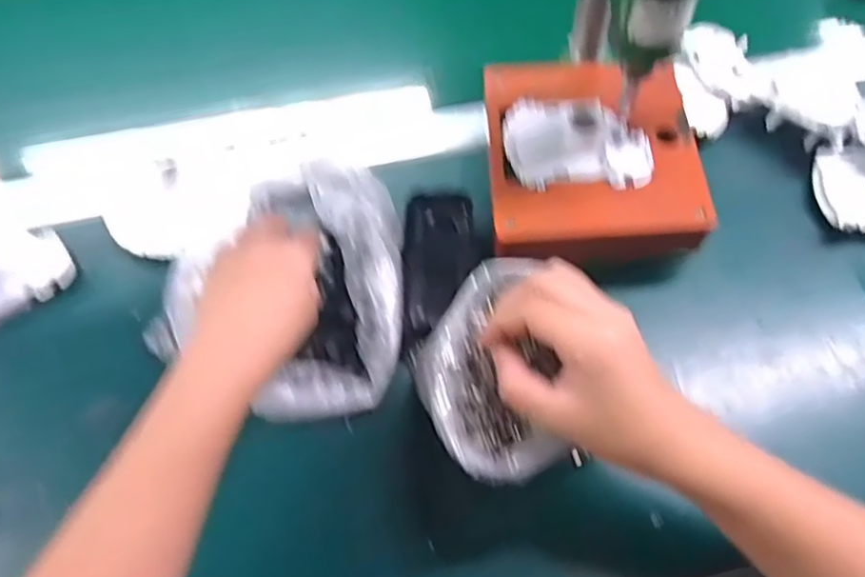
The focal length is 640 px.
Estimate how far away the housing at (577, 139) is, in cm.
46.5
